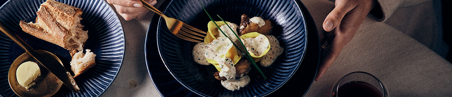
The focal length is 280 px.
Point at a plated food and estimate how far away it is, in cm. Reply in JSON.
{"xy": [230, 52], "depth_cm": 42.1}
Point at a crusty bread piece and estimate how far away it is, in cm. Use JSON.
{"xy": [82, 62], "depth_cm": 42.5}
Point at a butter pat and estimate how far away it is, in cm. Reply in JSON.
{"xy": [27, 74], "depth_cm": 43.6}
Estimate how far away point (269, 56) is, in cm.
42.8
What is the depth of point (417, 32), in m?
0.50
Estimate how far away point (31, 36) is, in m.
0.48
